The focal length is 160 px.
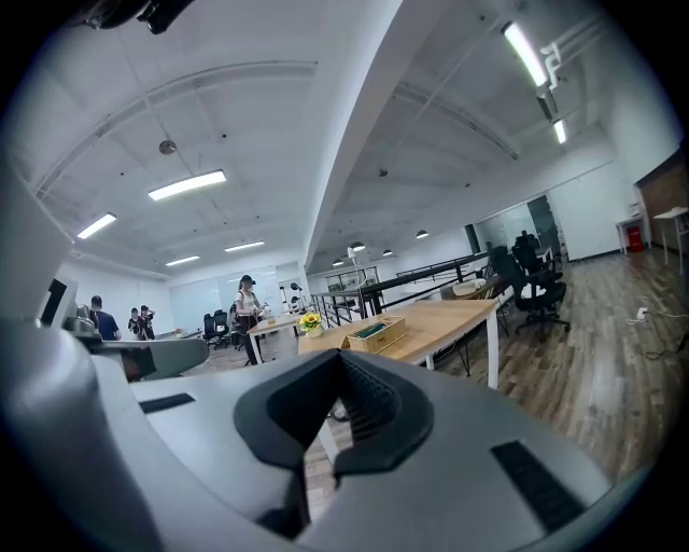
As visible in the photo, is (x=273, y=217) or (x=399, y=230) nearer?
(x=273, y=217)

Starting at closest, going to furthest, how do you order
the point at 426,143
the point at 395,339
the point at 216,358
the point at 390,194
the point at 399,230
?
the point at 395,339 < the point at 426,143 < the point at 216,358 < the point at 390,194 < the point at 399,230

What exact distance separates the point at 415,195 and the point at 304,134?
4.184 m

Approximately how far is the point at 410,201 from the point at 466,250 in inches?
110.11

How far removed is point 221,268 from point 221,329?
6.888 ft

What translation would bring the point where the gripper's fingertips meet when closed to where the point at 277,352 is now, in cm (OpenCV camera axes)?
(-145.4, 177.6, 323.2)

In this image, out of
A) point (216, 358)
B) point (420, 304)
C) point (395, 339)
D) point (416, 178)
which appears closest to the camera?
point (395, 339)

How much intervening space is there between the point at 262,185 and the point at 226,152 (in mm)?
1221

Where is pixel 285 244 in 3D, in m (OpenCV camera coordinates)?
(-2.063, -1.008, 5.803)

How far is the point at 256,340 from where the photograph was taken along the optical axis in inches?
96.64

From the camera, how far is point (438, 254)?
584.0cm

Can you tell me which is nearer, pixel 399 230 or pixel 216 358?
pixel 216 358

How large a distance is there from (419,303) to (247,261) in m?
5.711

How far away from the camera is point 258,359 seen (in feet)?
6.278

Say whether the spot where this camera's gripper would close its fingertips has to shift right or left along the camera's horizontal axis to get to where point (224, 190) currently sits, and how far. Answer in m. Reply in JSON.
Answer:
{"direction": "left", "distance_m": 2.643}

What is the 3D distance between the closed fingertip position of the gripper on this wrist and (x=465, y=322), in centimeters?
88.7

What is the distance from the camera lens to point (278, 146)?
2372 millimetres

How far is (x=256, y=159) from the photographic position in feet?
8.245

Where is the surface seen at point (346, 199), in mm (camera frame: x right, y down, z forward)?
(134, -2129, 4621)

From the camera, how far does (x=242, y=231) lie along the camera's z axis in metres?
4.954

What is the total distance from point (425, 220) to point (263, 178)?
6.011m

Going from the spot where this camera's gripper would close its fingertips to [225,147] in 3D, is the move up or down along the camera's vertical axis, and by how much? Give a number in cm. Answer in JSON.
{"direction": "up", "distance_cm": 214.0}

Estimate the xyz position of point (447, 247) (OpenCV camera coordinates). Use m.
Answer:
(4.139, -0.940, 5.694)

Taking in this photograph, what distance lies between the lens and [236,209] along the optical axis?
383.0cm

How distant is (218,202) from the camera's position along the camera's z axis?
3.288 m

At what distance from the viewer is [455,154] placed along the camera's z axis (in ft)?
10.053

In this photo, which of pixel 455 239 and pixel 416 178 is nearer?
pixel 416 178
